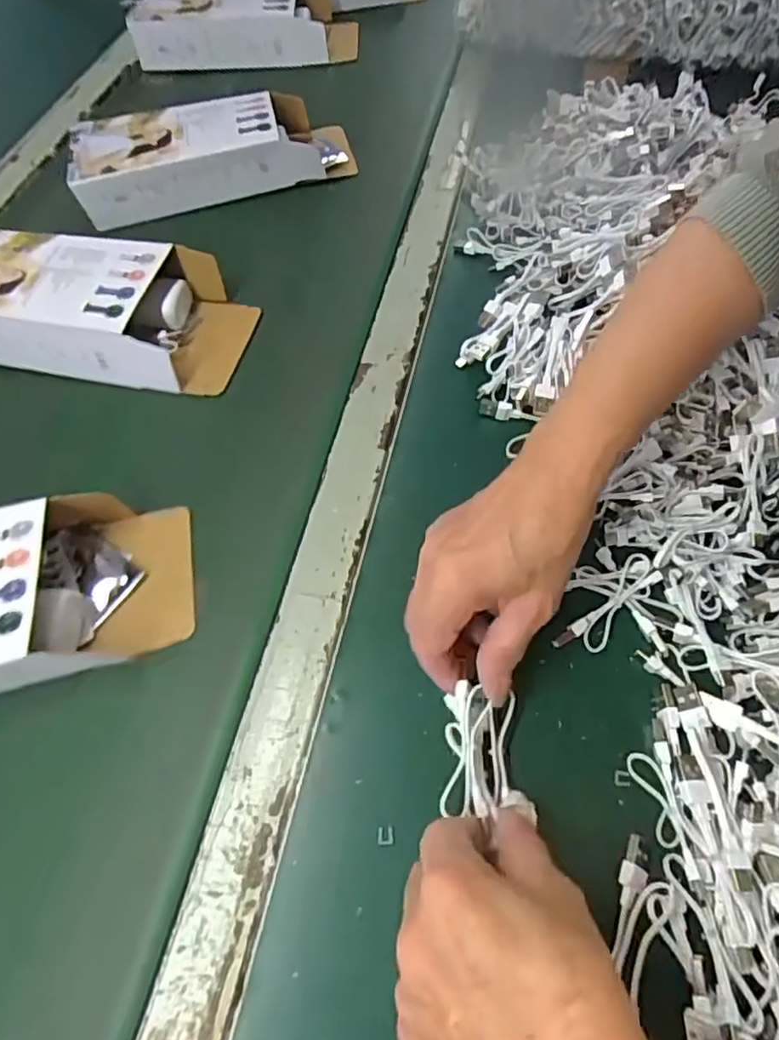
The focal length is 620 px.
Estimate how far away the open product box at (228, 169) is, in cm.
60.4
